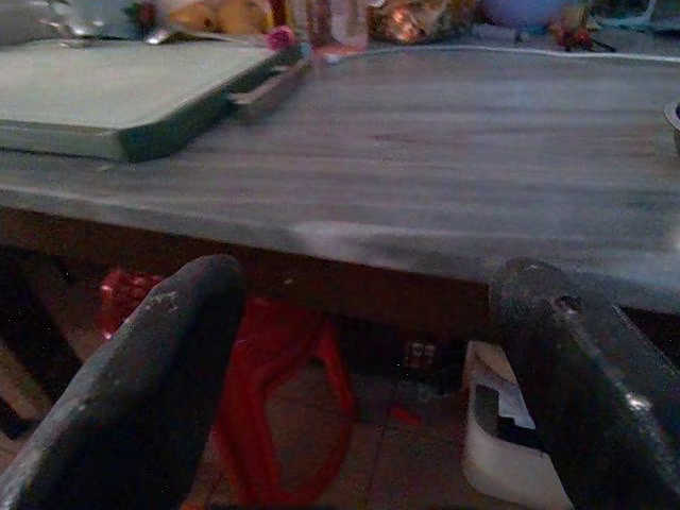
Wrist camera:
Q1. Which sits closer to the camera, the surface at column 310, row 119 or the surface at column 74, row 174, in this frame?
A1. The surface at column 74, row 174.

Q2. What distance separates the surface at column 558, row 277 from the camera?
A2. 0.08 meters.

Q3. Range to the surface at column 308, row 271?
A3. 0.23 meters.

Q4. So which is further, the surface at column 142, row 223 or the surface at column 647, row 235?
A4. The surface at column 142, row 223.

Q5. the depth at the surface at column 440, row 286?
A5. 0.21 meters.

